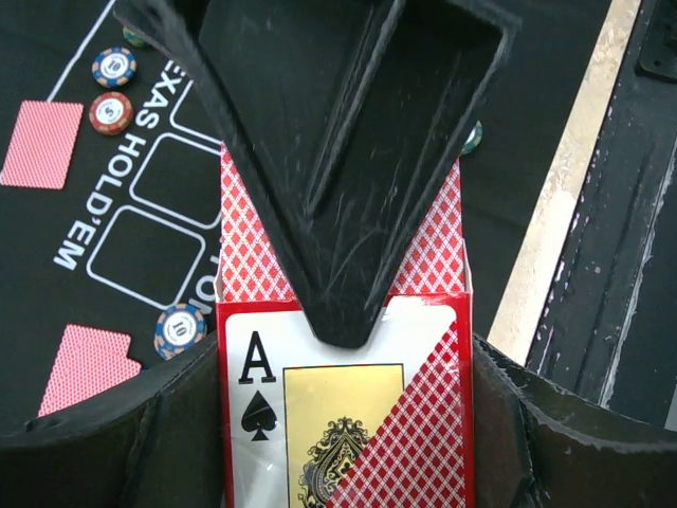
Query: Give me the depth of the deck near (341, 423). In inches, please.
Result: About 4.3 inches
Query: What depth would a depth sensor at the camera report for point (277, 58), in inches?
Result: About 3.6 inches
Query: Quick one: depth of point (605, 102), in inches?
Result: About 15.6 inches
Query: How far does the camera sit from point (59, 50), in inches?
Result: About 19.0 inches
Query: what's the real distance the deck near (341, 423) to point (5, 395)
In inches, please.
Result: About 16.2 inches
Query: What's nearer the camera in this picture, point (5, 395) or point (417, 402)?
Result: Point (417, 402)
